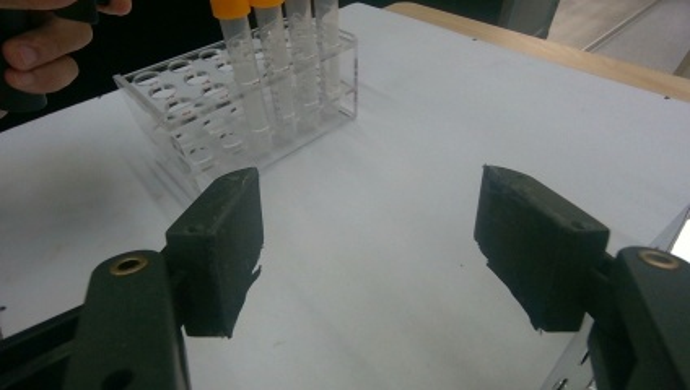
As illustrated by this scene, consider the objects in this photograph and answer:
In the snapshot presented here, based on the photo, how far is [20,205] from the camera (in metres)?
0.26

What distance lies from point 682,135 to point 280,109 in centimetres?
32.2

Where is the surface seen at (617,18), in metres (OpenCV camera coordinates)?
(1.691, -1.094, 2.177)

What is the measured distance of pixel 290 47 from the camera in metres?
0.25

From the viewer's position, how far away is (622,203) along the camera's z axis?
23.8cm

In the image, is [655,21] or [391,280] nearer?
[391,280]

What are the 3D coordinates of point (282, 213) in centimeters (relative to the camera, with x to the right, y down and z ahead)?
(-4.3, 1.3, 24.2)

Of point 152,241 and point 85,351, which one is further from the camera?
point 152,241

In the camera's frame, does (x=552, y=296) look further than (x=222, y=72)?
No

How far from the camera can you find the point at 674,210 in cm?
23.2

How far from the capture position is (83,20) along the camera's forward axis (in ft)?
0.59

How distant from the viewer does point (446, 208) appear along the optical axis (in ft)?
0.79

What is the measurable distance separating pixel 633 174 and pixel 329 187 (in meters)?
0.22

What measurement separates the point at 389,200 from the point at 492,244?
0.15m

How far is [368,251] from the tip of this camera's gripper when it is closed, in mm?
111

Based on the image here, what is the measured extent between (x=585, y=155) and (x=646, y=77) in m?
0.21

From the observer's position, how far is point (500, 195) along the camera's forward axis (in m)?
0.09

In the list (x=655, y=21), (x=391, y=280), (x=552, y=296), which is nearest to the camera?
(x=552, y=296)

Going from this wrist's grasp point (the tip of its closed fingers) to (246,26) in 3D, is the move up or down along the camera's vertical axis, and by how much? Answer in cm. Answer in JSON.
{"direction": "up", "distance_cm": 10.8}

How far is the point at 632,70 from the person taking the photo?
397mm

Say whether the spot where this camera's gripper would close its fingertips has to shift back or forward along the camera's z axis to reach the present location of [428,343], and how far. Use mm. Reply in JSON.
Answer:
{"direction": "forward", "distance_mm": 67}

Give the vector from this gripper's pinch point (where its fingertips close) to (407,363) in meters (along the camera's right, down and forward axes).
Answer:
(0.022, 0.076, 0.061)

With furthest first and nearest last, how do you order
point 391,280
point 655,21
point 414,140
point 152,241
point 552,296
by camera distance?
point 655,21, point 414,140, point 152,241, point 391,280, point 552,296

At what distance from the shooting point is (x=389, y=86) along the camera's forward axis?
355 mm

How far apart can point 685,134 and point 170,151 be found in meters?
0.40

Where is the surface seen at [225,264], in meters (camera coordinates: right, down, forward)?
(-0.025, 0.015, 0.075)

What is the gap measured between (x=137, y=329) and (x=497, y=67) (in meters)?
0.41
